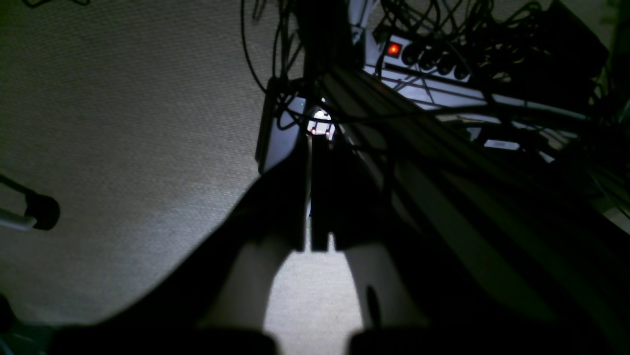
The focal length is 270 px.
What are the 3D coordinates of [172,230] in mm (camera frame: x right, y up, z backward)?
(-388, -132, -698)

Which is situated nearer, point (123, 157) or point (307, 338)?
point (123, 157)

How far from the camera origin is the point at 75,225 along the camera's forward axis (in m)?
0.64

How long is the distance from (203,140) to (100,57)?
22.5 cm

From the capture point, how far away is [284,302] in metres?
0.94

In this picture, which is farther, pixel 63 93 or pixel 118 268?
pixel 118 268

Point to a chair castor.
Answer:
[42,211]

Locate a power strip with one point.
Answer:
(423, 56)

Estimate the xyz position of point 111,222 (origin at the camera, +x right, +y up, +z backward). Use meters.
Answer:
(-0.513, -0.103, -0.653)

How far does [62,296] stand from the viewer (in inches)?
29.44

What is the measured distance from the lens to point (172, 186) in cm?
63.3

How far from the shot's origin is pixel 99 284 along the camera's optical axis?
0.75 m

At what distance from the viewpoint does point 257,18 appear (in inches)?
19.23

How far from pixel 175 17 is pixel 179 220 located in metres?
0.46

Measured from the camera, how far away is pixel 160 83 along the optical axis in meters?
0.52

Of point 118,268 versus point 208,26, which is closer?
point 208,26

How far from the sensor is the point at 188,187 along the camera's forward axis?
0.64 m

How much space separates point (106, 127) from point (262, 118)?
1.040ft

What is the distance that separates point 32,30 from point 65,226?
17.02 inches
